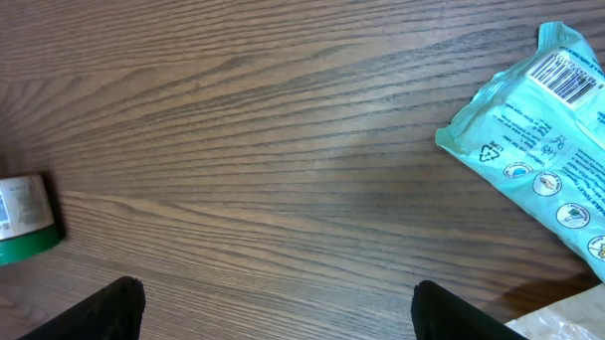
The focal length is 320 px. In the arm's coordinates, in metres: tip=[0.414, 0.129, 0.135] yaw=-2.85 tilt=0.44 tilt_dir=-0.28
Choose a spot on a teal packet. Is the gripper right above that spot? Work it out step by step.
Teal packet: at (526, 133)
Where the gripper would land: (360, 192)
Gap right in the image ~ 0.085 m
Gap up in the image ~ 0.044 m
Image right, in the arm's axes = (cos(yaw), sin(yaw)) = (cos(-2.85), sin(-2.85)) = (-0.958, -0.287)
Image up, in the arm's axes = (-sin(yaw), cos(yaw)) = (0.287, -0.958)
Move = gap right * image right + gap up * image up = 0.085 * (-0.958, -0.287) + 0.044 * (0.287, -0.958) = (-0.069, -0.067) m
Target = tip + move = (0.414, 0.129) + (-0.069, -0.067) = (0.345, 0.062) m
Distance to move = sqrt((-0.069)**2 + (-0.067)**2) = 0.096 m
Lined up (within 0.02 m)? 0.096 >= 0.02, so no
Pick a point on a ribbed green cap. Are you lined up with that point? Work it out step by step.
Ribbed green cap: at (2, 253)
Where the gripper would land: (360, 192)
Gap right in the image ~ -0.332 m
Gap up in the image ~ -0.082 m
Image right, in the arm's axes = (cos(yaw), sin(yaw)) = (cos(-2.85), sin(-2.85)) = (-0.958, -0.287)
Image up, in the arm's axes = (-sin(yaw), cos(yaw)) = (0.287, -0.958)
Move = gap right * image right + gap up * image up = -0.332 * (-0.958, -0.287) + (-0.082) * (0.287, -0.958) = (0.295, 0.174) m
Target = tip + move = (0.414, 0.129) + (0.295, 0.174) = (0.709, 0.303) m
Distance to move = sqrt(0.295**2 + 0.174**2) = 0.342 m
Lined up (within 0.02 m)? 0.342 >= 0.02, so no
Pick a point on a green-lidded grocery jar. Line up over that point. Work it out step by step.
Green-lidded grocery jar: at (13, 229)
Where the gripper would land: (360, 192)
Gap right in the image ~ -0.323 m
Gap up in the image ~ -0.059 m
Image right, in the arm's axes = (cos(yaw), sin(yaw)) = (cos(-2.85), sin(-2.85)) = (-0.958, -0.287)
Image up, in the arm's axes = (-sin(yaw), cos(yaw)) = (0.287, -0.958)
Move = gap right * image right + gap up * image up = -0.323 * (-0.958, -0.287) + (-0.059) * (0.287, -0.958) = (0.293, 0.149) m
Target = tip + move = (0.414, 0.129) + (0.293, 0.149) = (0.707, 0.278) m
Distance to move = sqrt(0.293**2 + 0.149**2) = 0.329 m
Already lined up (within 0.02 m)? 0.329 >= 0.02, so no
